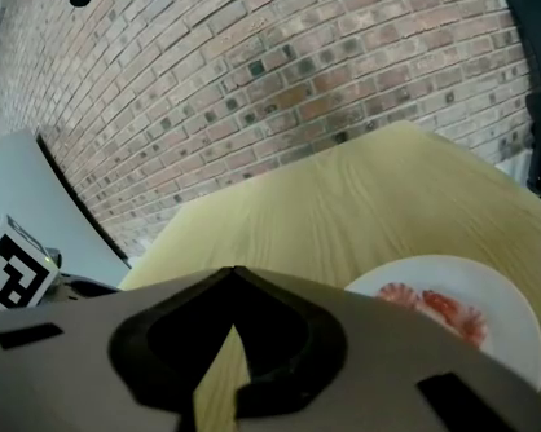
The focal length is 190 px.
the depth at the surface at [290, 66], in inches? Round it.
18 in
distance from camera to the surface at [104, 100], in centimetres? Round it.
52 cm
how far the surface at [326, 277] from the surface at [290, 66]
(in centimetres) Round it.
53 cm
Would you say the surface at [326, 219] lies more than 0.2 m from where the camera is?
yes
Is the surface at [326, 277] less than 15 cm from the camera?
no
